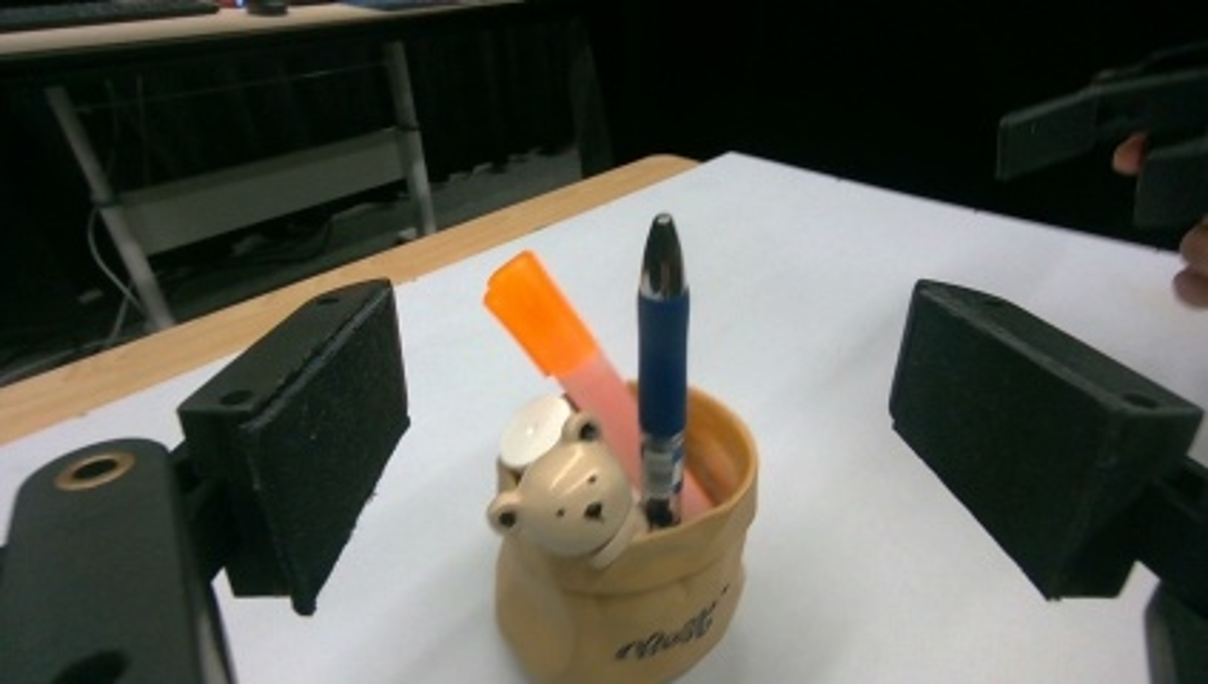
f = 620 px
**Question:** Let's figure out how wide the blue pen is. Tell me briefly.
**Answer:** The blue pen: about 10 millimeters.

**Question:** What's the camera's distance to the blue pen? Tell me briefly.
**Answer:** About 138 millimeters from the camera.

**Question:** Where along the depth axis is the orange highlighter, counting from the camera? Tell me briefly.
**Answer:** Roughly 182 millimeters from the viewpoint.

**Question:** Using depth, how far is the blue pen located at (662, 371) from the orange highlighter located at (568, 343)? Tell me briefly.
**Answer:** Best guess: 50 millimeters.

